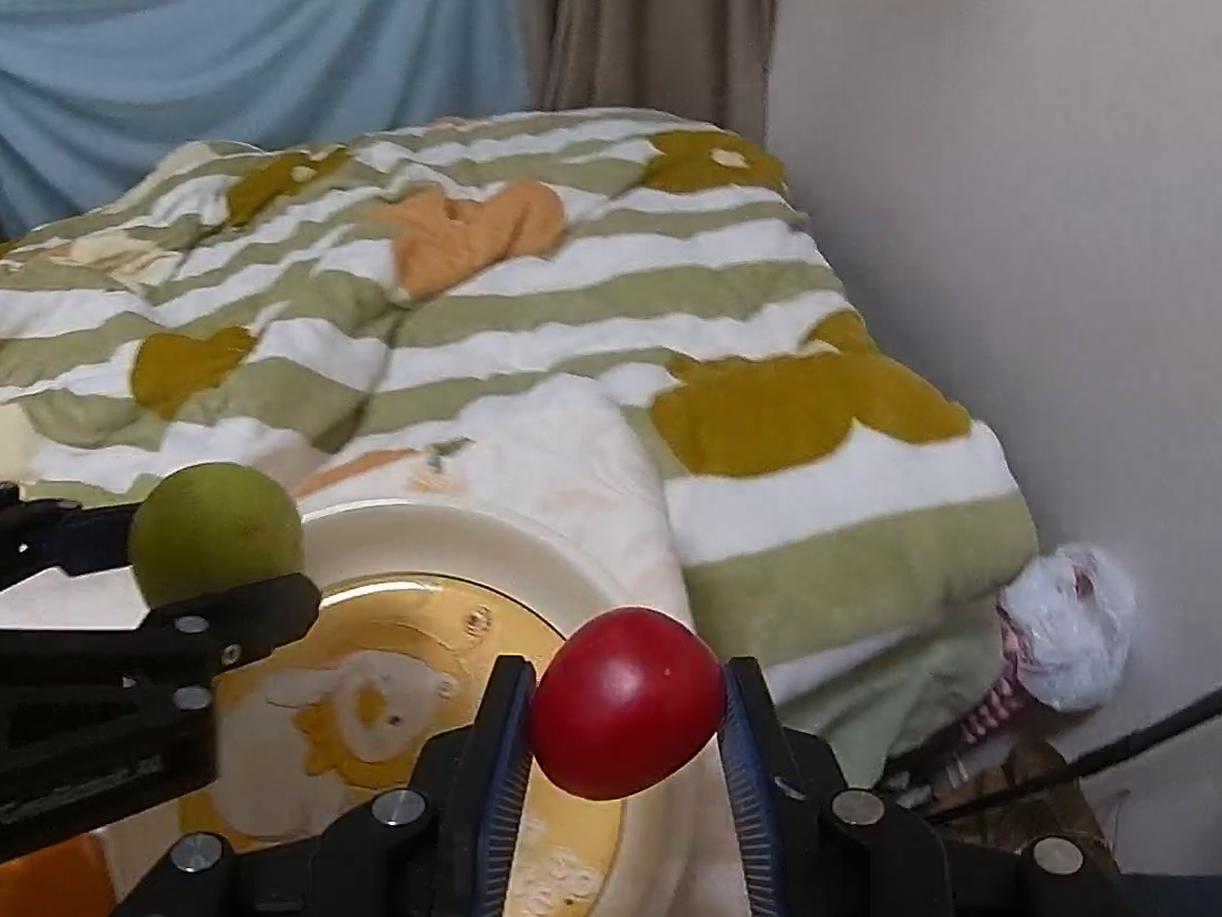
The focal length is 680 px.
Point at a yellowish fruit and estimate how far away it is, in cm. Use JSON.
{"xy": [217, 528], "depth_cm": 15.4}
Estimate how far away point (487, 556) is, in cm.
24.4
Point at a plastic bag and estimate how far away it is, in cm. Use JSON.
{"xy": [1072, 604], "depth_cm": 53.3}
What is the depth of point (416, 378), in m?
0.625
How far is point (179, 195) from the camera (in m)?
0.833
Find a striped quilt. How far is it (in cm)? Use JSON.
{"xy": [358, 304], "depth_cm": 62.4}
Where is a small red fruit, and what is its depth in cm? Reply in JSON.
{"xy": [629, 699], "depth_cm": 10.2}
